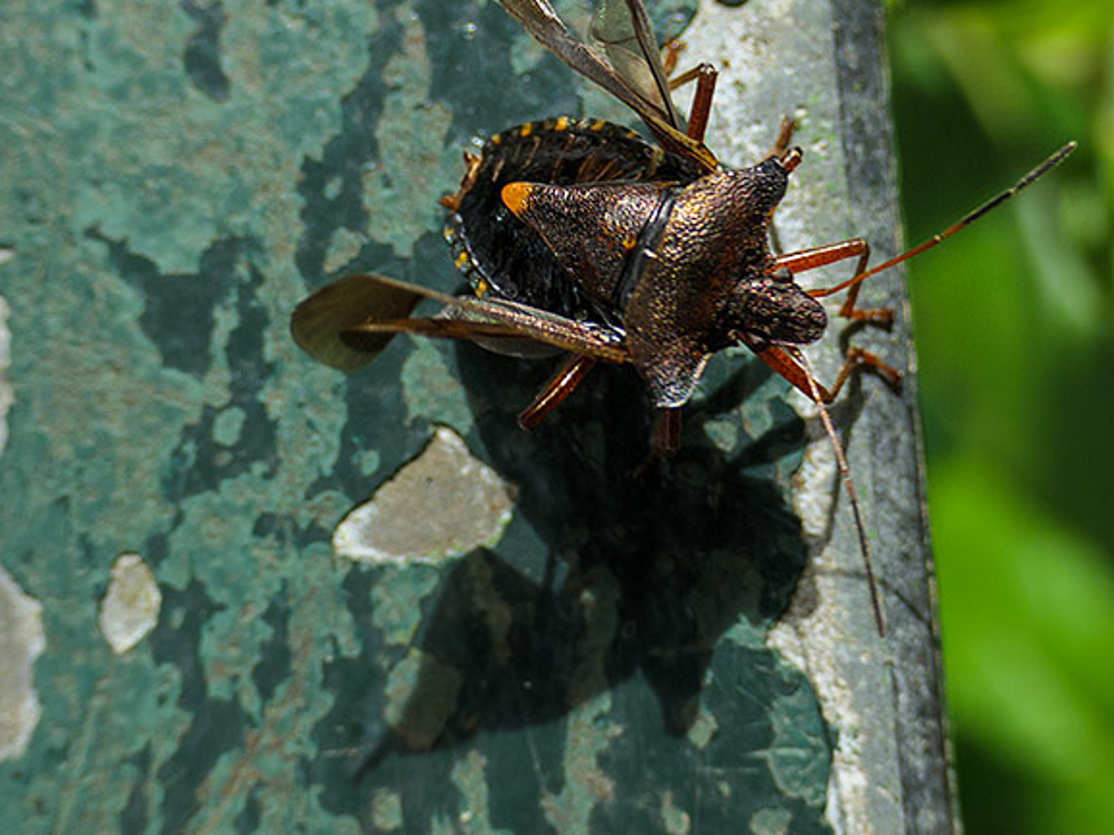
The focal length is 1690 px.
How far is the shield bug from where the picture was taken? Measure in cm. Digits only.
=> 5.7
